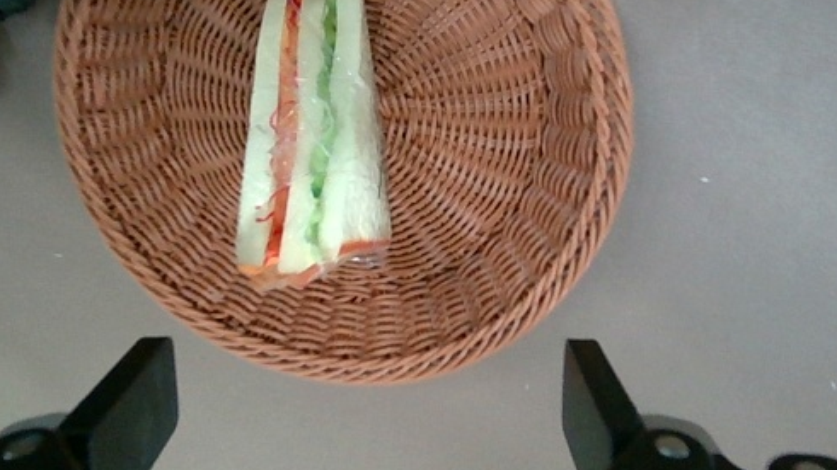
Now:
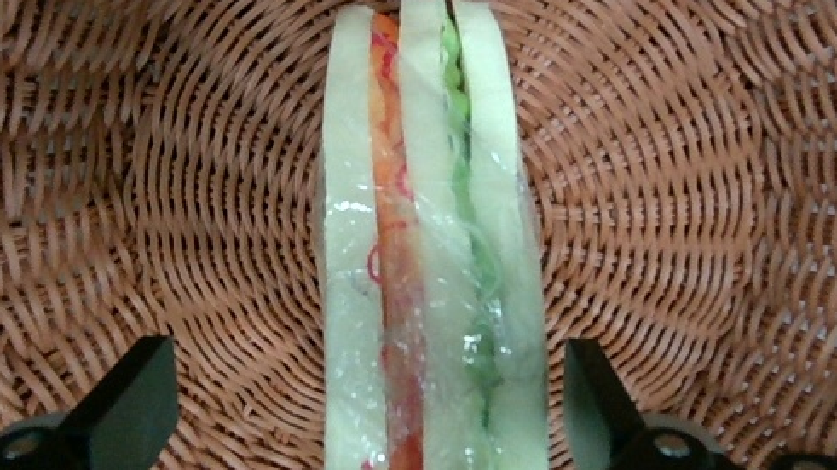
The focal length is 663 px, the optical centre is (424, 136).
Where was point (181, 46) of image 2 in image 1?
[190, 6]
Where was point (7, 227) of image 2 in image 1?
[96, 112]
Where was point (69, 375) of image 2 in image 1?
[134, 199]
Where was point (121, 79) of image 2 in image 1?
[156, 26]
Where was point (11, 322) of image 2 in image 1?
[102, 166]
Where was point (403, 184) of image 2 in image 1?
[294, 81]
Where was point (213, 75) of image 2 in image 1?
[209, 23]
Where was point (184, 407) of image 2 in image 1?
[203, 225]
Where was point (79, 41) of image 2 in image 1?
[130, 5]
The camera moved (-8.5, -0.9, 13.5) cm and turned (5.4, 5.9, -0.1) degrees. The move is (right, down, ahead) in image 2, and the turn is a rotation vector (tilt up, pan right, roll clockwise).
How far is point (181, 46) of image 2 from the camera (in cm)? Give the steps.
Same point in image 1: (190, 6)
Lens distortion: small
Without the rotation = (190, 6) rotated by (-5.4, -5.9, 0.1) degrees = (114, 65)
Parallax in x = 114 - 181 = -67 px
Pixels from centre = 114 - 424 = -310 px
Depth = (focal length * move right - pixels from centre * move ahead) / parallax = (663 * (-8.5) - (-310) * 13.5) / (-67) = (-5635.5 - (-4185)) / (-67) = -1450.5 / (-67) = 21.6 cm
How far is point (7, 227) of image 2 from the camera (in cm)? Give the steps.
Same point in image 1: (96, 112)
Lens distortion: small
Without the rotation = (96, 112) rotated by (-5.4, -5.9, 0.1) degrees = (6, 174)
Parallax in y = 174 - 227 = -53 px
Pixels from centre = 174 - 136 = 38 px
Depth = (focal length * move down - pixels from centre * move ahead) / parallax = (663 * (-0.9) - 38 * 13.5) / (-53) = (-596.7 - 513) / (-53) = -1109.7 / (-53) = 20.9 cm
